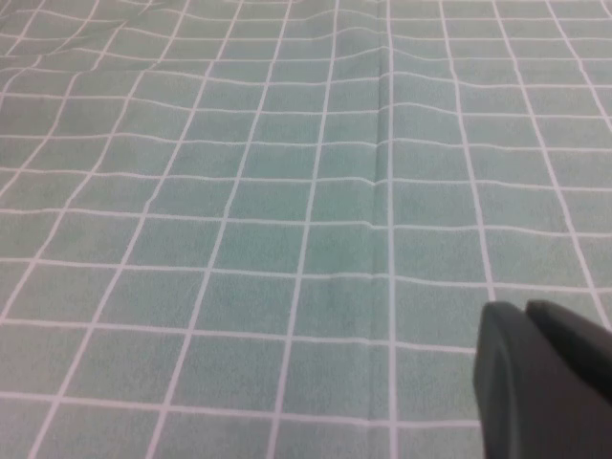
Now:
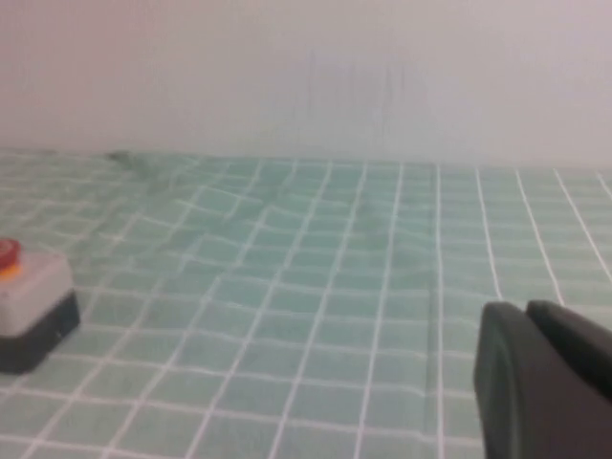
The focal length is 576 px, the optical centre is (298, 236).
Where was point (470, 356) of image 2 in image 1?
[422, 137]
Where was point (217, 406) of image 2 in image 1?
[152, 206]
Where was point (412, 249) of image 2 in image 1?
[360, 32]
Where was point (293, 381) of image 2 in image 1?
[233, 175]
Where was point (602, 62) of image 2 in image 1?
out of view
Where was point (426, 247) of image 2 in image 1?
[375, 29]
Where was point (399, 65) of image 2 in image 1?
out of view
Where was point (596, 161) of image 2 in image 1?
out of view
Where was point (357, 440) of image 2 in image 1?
[304, 227]
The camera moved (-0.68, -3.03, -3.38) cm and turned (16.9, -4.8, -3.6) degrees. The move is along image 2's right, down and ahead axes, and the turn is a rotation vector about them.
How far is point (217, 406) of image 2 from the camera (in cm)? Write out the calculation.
In image 1: (152, 206)
Lens distortion: small
Corrected for the turn = (152, 206) rotated by (-16.9, 4.8, 3.6) degrees = (196, 370)
Parallax in y = 370 - 406 = -36 px
Pixels from centre = 370 - 236 = 134 px
Depth = (focal length · move down - pixels from centre · move ahead) / parallax = (576 · (-3.03) - 134 · (-3.38)) / (-36) = (-1745.28 - (-452.92)) / (-36) = -1292.36 / (-36) = 35.9 cm
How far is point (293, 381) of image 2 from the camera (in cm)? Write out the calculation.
In image 1: (233, 175)
Lens distortion: small
Corrected for the turn = (233, 175) rotated by (-16.9, 4.8, 3.6) degrees = (280, 344)
Parallax in y = 344 - 381 = -37 px
Pixels from centre = 344 - 236 = 108 px
Depth = (focal length · move down - pixels from centre · move ahead) / parallax = (576 · (-3.03) - 108 · (-3.38)) / (-37) = (-1745.28 - (-365.04)) / (-37) = -1380.24 / (-37) = 37.3 cm
